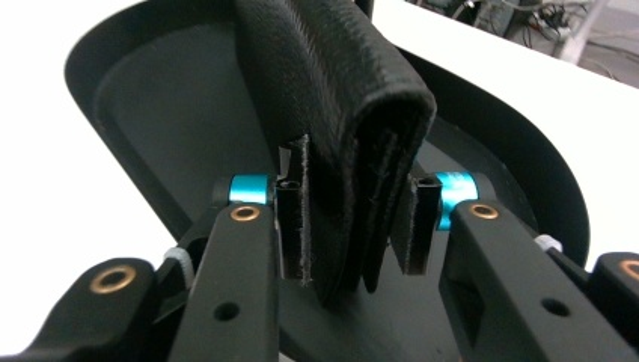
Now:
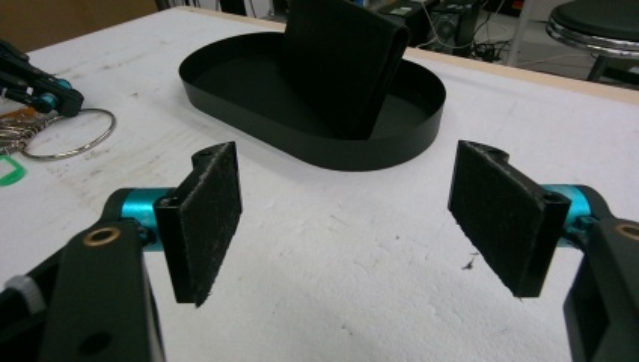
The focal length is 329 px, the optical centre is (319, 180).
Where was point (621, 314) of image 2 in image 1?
on the gripper
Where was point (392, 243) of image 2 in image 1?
out of view
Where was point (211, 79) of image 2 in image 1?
[148, 62]
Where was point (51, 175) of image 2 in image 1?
out of view
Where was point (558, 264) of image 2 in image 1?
out of view
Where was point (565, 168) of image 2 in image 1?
out of view
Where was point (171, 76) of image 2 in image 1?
hidden
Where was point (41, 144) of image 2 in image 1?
out of view
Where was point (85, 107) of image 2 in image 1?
out of view
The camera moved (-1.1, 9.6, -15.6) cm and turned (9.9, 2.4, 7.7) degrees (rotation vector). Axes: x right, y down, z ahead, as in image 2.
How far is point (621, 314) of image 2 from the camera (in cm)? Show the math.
Match in image 1: it moves with the camera, so can't triangulate
Depth: about 5.4 cm
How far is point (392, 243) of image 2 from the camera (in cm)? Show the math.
Match in image 1: out of view, so can't triangulate
Depth: about 20.2 cm
